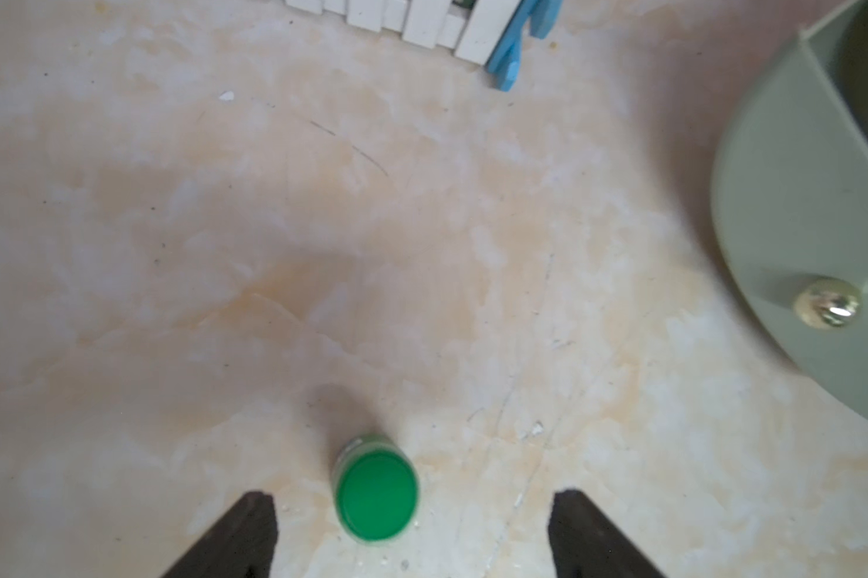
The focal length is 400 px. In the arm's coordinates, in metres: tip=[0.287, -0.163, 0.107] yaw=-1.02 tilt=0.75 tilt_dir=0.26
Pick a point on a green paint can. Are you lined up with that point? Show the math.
Green paint can: at (374, 473)
Spot straight below the gripper: (369, 471)
Error right in the image ~ 0.002 m
Error up in the image ~ -0.001 m
Image right, in the arm's axes = (cos(yaw), sin(yaw)) = (cos(-1.02), sin(-1.02)) = (0.523, -0.852)
Image up, in the arm's axes = (-sin(yaw), cos(yaw)) = (0.852, 0.523)
Move = error right * image right + error up * image up = 0.002 * (0.523, -0.852) + (-0.001) * (0.852, 0.523) = (0.000, -0.002) m
Target = tip + move = (0.287, -0.163) + (0.000, -0.002) = (0.287, -0.165) m
Length of the move = sqrt(0.000**2 + (-0.002)**2) = 0.002 m
Lined up (within 0.02 m)? 0.002 < 0.02, so yes
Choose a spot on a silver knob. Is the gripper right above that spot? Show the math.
Silver knob: at (827, 304)
Spot straight below the gripper: (369, 471)
Error right in the image ~ 0.209 m
Error up in the image ~ 0.065 m
Image right, in the arm's axes = (cos(yaw), sin(yaw)) = (cos(-1.02), sin(-1.02)) = (0.523, -0.852)
Image up, in the arm's axes = (-sin(yaw), cos(yaw)) = (0.852, 0.523)
Move = error right * image right + error up * image up = 0.209 * (0.523, -0.852) + 0.065 * (0.852, 0.523) = (0.165, -0.144) m
Target = tip + move = (0.287, -0.163) + (0.165, -0.144) = (0.452, -0.307) m
Length of the move = sqrt(0.165**2 + (-0.144)**2) = 0.219 m
Lined up (within 0.02 m)? 0.219 >= 0.02, so no
